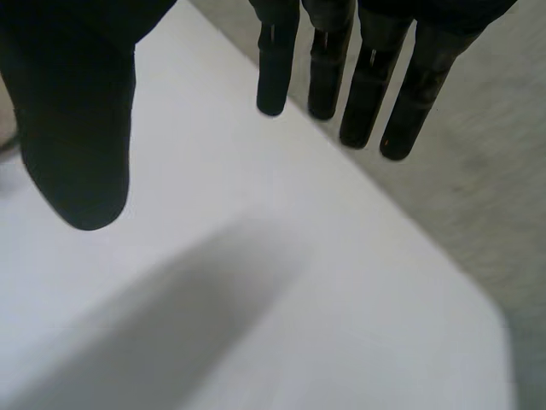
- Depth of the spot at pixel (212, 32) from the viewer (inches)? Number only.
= 28.9
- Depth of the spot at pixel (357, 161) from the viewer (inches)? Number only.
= 27.8
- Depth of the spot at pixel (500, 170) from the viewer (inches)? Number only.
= 22.8
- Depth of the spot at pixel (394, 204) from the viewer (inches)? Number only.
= 26.8
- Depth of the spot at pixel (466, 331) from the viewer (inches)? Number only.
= 20.8
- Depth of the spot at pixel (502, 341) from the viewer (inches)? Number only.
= 22.5
